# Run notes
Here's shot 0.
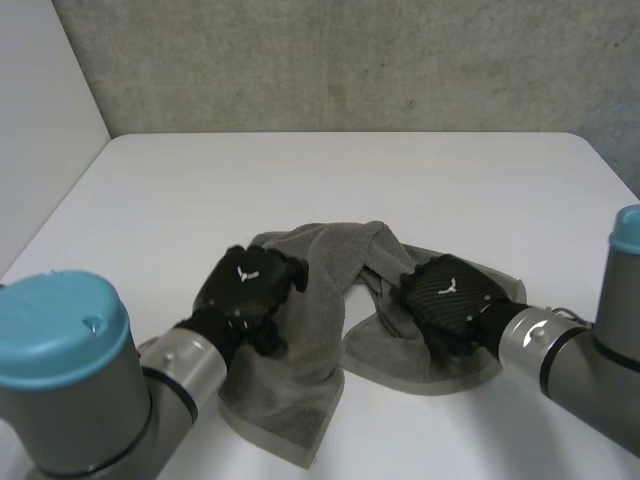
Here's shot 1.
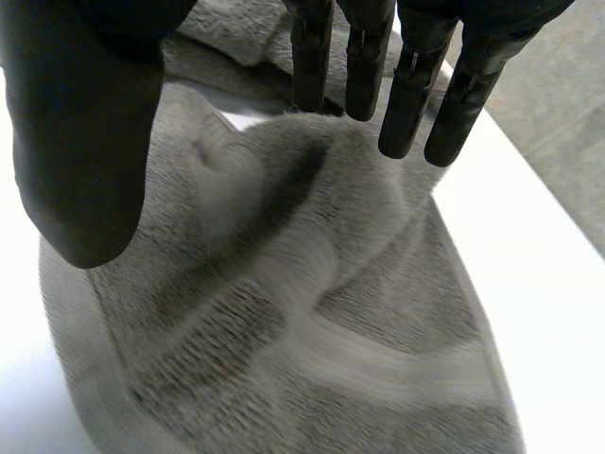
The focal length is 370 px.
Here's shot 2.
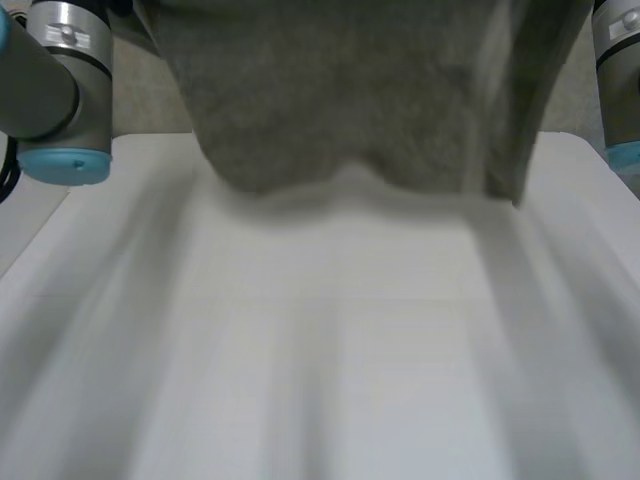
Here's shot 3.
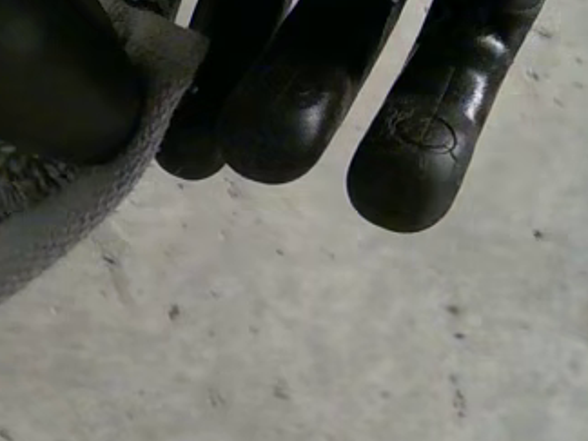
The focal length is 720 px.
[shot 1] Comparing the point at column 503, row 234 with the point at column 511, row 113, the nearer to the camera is the point at column 503, row 234.
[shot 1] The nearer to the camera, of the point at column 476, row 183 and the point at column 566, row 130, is the point at column 476, row 183.
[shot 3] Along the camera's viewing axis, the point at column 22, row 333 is 48.7cm out.
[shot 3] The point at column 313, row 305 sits 59.9cm from the camera.
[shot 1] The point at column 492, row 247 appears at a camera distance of 45.1cm.
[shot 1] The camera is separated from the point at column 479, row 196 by 49.4cm.
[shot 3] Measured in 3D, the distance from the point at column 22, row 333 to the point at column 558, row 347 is 49.2cm.
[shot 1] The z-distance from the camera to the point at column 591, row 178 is 57.5cm.
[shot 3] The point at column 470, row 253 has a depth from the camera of 68.2cm.
